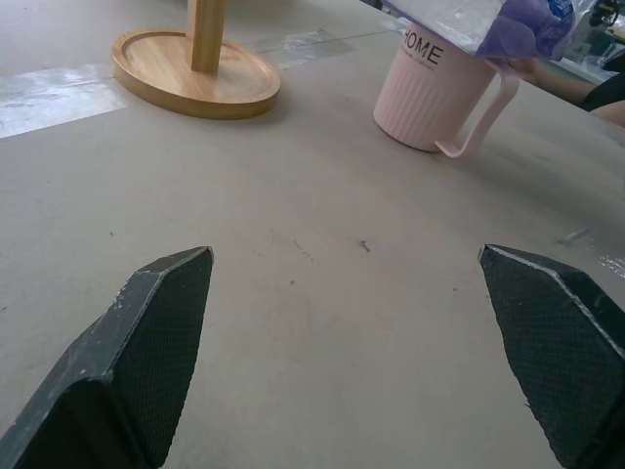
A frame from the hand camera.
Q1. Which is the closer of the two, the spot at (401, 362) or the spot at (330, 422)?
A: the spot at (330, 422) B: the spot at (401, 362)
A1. A

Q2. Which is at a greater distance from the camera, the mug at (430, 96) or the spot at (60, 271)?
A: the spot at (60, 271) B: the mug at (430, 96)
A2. B

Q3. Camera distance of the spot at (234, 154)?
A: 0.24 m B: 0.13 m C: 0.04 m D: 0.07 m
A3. A

